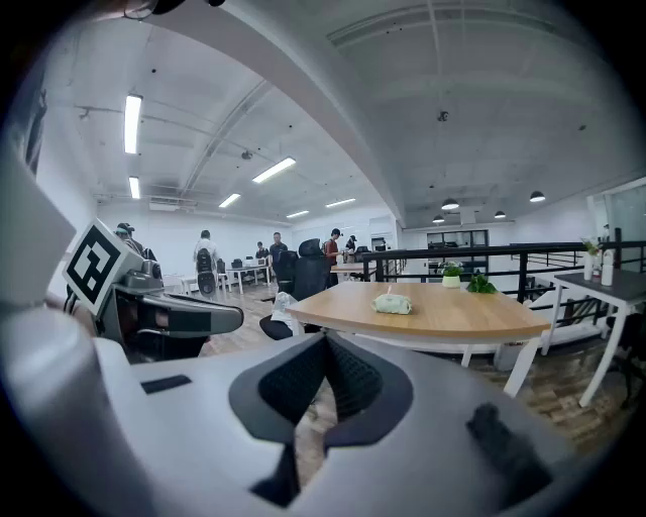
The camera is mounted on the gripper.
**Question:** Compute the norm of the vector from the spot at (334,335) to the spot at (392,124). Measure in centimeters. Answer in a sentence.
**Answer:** The segment joining the spot at (334,335) and the spot at (392,124) has a length of 370.5 centimeters.

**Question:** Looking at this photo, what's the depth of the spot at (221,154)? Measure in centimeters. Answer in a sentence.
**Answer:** The estimated depth of the spot at (221,154) from the camera is 292.4 centimeters.

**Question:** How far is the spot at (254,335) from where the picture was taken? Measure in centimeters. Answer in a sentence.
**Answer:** The estimated depth of the spot at (254,335) from the camera is 205.4 centimeters.

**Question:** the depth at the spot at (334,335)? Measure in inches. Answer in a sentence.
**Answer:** The distance between the lens and the spot at (334,335) is 3.9 inches.

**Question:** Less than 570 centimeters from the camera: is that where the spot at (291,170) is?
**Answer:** yes

